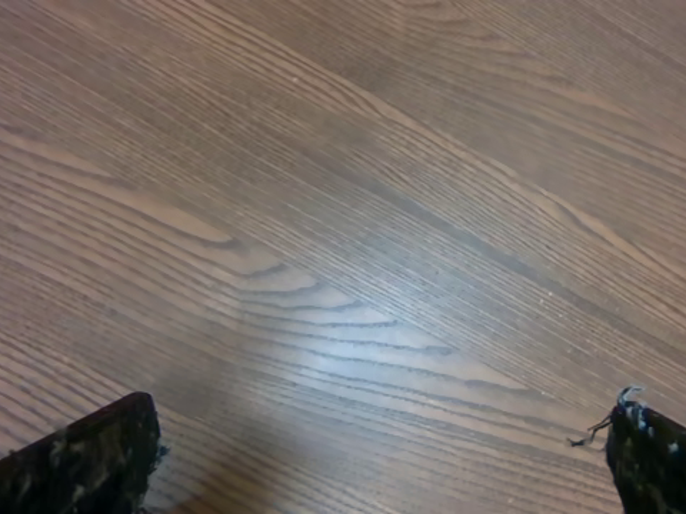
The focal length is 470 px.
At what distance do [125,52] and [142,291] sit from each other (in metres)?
0.186

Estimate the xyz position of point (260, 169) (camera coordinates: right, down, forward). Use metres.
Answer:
(-0.061, -0.067, 0.362)

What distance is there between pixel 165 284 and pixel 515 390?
27.1 centimetres

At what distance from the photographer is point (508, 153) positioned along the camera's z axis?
394 mm

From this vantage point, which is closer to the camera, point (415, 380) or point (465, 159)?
point (415, 380)

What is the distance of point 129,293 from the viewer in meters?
0.331

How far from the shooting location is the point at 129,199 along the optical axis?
0.345 m

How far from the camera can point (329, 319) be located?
13.54 inches

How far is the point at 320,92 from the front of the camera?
0.382 meters

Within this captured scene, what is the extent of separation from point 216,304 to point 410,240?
15.2 centimetres

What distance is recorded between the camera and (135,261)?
336 mm

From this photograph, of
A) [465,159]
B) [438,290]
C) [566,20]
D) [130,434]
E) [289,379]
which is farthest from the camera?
[566,20]

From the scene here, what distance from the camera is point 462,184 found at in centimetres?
38.1

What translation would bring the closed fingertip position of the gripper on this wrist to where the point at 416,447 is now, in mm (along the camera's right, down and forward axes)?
(45, 104, 237)

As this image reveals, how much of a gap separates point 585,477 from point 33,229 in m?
0.440

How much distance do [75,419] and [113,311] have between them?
70mm

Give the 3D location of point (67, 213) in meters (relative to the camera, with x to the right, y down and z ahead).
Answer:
(-0.188, -0.030, 0.338)

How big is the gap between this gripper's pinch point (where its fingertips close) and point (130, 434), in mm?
48

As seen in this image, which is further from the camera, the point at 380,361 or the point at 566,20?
the point at 566,20

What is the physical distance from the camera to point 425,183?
37.7 cm

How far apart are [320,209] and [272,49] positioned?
14.1 centimetres

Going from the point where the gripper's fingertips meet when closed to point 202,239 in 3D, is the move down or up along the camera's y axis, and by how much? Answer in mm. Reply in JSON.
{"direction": "up", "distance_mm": 47}

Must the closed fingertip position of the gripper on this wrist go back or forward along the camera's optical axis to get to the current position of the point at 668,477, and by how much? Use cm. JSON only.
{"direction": "back", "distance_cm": 2.4}

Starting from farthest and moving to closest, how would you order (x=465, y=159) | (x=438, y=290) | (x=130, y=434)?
1. (x=465, y=159)
2. (x=438, y=290)
3. (x=130, y=434)

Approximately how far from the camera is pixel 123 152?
351 mm

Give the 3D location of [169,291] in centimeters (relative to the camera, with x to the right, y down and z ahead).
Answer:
(-11.9, 2.4, 33.5)

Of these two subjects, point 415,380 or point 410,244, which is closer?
point 415,380
